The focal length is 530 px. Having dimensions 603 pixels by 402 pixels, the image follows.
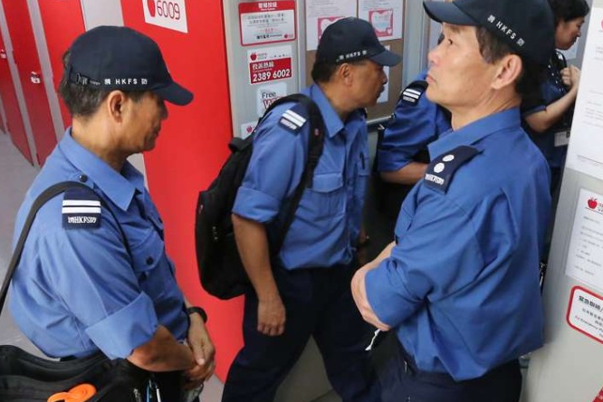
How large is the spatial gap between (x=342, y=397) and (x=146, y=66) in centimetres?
168

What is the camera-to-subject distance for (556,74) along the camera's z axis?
2.39 metres

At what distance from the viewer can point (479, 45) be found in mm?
1148

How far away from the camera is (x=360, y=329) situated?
223 cm

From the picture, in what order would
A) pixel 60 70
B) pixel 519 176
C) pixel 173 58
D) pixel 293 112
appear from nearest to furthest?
pixel 519 176
pixel 293 112
pixel 173 58
pixel 60 70

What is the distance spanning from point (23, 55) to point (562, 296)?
4.73 m

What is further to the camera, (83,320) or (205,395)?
(205,395)

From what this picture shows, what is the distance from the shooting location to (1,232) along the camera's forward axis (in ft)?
13.9

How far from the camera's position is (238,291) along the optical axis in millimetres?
1943

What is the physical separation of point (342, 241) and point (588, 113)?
1.05m

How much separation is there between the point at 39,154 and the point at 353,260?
4051 millimetres

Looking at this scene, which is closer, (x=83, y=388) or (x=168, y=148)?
(x=83, y=388)

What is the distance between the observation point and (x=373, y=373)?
2.39m

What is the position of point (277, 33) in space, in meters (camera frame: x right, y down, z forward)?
(-0.09, -0.62, 1.93)

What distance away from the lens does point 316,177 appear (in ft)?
5.78

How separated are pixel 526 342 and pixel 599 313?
17cm

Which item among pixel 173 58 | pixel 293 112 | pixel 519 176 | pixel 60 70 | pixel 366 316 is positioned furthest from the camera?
pixel 60 70

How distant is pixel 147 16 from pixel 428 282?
192cm

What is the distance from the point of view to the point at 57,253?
113 centimetres

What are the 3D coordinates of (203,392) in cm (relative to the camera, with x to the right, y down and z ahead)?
(-48, 93, 270)

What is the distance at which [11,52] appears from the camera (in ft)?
16.2

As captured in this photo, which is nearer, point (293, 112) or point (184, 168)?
point (293, 112)

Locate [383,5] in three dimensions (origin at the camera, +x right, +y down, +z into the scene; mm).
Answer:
(349, -827, 2181)
